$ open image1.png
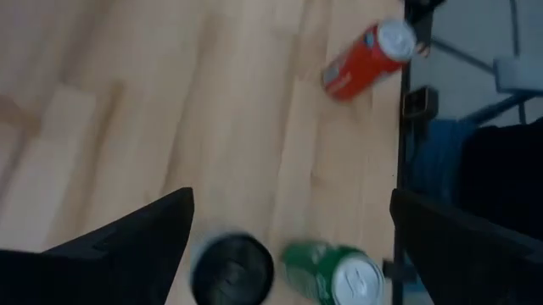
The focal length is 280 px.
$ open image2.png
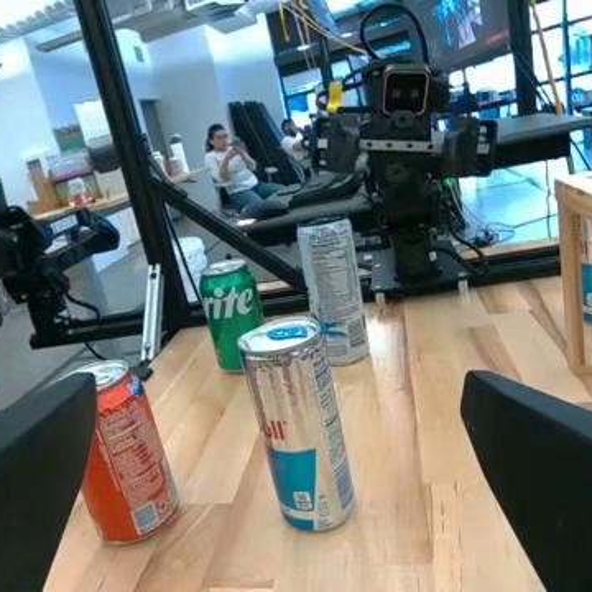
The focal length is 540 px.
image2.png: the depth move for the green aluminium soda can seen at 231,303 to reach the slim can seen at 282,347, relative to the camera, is closer
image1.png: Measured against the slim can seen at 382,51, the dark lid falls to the left in the image.
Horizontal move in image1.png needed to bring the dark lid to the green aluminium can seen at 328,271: right.
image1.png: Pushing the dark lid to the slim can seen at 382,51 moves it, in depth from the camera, farther
